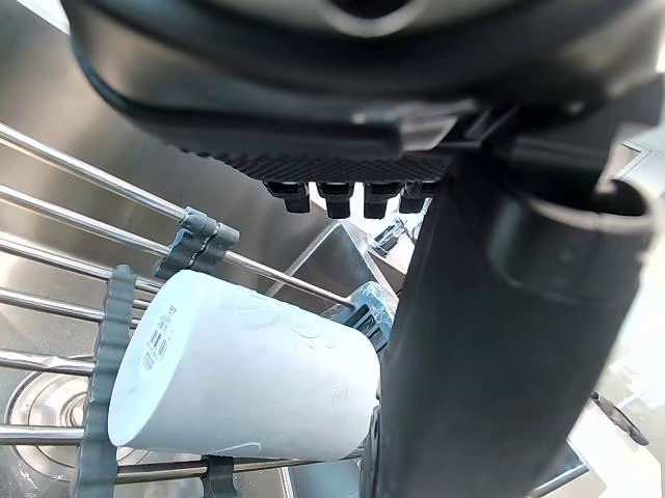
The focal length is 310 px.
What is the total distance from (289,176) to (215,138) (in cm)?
3.2

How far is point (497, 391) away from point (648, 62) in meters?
0.050

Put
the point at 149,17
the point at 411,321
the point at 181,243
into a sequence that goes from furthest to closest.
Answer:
the point at 181,243 > the point at 411,321 > the point at 149,17

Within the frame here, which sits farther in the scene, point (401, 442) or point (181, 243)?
point (181, 243)

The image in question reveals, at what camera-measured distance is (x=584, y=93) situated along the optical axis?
4.1cm

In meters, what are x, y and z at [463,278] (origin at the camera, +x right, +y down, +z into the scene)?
(0.019, 0.002, 0.051)

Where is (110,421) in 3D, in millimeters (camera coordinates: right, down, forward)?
(-93, 61, 120)

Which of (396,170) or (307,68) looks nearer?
(307,68)

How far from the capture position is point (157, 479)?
0.136 m

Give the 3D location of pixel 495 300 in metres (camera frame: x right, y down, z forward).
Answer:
(0.023, 0.005, 0.048)

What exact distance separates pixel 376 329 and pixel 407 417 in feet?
0.830

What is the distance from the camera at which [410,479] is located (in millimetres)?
66

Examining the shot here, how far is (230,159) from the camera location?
69mm

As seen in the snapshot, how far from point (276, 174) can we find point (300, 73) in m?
0.044

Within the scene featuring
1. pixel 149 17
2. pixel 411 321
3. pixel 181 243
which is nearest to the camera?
pixel 149 17

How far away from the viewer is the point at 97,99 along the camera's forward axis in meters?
0.258

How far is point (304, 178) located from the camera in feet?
0.282

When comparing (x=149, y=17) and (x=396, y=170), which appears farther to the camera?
(x=396, y=170)

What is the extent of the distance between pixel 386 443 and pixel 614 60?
0.252 feet

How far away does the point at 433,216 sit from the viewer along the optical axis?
2.25 inches

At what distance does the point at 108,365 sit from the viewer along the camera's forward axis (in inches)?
5.38

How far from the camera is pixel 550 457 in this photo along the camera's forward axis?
5.5 centimetres

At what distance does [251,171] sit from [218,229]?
105 millimetres
